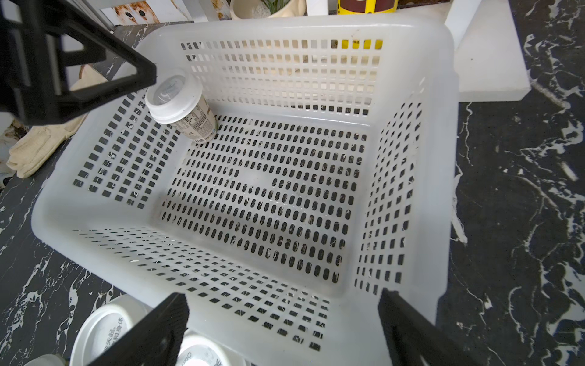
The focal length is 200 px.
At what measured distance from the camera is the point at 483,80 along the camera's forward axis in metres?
0.235

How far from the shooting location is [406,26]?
0.579ft

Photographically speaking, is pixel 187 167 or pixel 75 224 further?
pixel 187 167

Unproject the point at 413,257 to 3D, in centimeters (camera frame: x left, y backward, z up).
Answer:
(-7.3, -11.5, -3.8)

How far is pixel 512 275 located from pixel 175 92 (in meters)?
0.399

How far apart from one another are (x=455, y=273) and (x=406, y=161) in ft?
0.401

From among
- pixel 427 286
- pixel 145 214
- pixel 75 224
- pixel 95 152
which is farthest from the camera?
pixel 145 214

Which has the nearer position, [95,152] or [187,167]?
[95,152]

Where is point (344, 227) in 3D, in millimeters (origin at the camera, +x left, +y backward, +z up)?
(-68, -227, -44)

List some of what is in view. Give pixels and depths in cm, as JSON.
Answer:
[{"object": "cup", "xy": [175, 94], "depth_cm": 26.3}]

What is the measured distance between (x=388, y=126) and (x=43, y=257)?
0.524 meters

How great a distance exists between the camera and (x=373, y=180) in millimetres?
219

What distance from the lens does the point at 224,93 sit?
30.9cm

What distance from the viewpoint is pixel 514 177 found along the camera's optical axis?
0.207 metres

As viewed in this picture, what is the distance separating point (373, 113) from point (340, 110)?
0.136 ft

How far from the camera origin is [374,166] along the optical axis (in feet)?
0.743

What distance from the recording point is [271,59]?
0.246 metres

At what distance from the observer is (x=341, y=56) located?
0.216 meters
